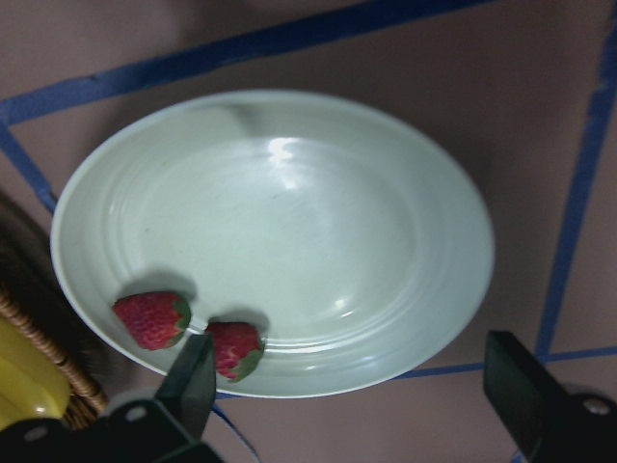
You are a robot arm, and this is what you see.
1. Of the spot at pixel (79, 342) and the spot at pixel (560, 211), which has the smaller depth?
The spot at pixel (560, 211)
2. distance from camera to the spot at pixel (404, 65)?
16.2cm
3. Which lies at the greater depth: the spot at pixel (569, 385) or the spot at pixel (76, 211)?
The spot at pixel (569, 385)
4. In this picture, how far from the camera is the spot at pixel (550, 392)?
10.8cm
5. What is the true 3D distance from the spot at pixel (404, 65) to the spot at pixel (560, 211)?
10.8cm
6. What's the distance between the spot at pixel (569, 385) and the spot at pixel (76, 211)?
33.0cm
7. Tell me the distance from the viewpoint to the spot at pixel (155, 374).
31.2cm
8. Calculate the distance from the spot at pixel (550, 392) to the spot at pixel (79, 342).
27.3cm
